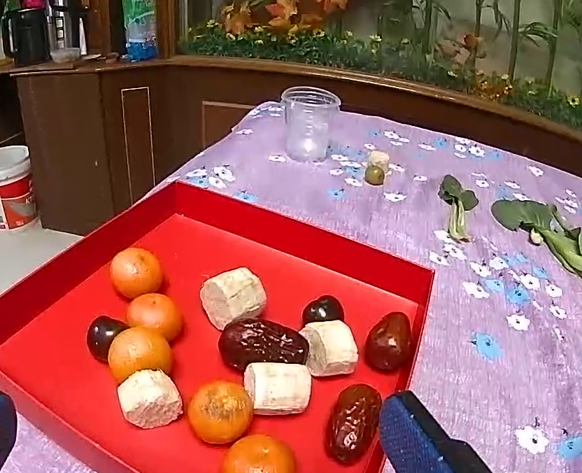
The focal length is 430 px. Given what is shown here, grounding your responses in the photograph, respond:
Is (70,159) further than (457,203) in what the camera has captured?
Yes

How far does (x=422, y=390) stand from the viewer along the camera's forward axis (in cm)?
25.7

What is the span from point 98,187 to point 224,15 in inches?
31.94

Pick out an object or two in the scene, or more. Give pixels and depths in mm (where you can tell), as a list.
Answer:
- red tray [33,364]: 214 mm
- clear plastic cup [309,124]
- green fruit [373,173]: 514 mm

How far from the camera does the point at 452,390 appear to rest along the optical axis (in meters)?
0.259

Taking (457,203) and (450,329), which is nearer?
(450,329)

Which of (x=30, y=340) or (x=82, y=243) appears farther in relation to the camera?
(x=82, y=243)

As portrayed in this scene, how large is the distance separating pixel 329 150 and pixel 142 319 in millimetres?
436

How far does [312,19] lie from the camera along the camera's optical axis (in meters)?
1.303

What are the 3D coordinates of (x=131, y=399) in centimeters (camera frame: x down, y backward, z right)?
(8.0, -18.9, -7.6)

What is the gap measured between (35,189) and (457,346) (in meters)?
1.816

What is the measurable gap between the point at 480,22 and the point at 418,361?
1362 millimetres

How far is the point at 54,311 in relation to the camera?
253 mm

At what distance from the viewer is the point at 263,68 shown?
134.1cm

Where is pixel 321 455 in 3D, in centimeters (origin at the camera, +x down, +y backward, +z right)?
(11.4, -20.6, 2.0)

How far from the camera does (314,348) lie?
0.247 meters

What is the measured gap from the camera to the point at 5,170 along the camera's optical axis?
1.509 meters

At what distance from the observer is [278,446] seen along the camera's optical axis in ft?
0.591
